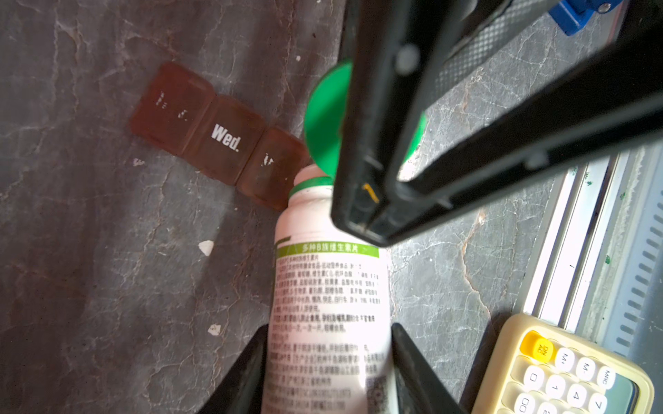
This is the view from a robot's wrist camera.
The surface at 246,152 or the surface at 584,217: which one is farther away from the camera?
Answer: the surface at 584,217
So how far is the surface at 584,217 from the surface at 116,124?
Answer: 352 millimetres
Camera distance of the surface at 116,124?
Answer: 133 millimetres
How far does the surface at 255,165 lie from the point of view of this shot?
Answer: 126 millimetres
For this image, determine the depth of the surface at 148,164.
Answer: 136 millimetres
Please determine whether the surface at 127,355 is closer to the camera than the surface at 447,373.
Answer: yes
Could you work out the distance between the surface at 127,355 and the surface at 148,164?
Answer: 106 millimetres
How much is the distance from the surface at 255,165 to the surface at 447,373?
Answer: 198 millimetres
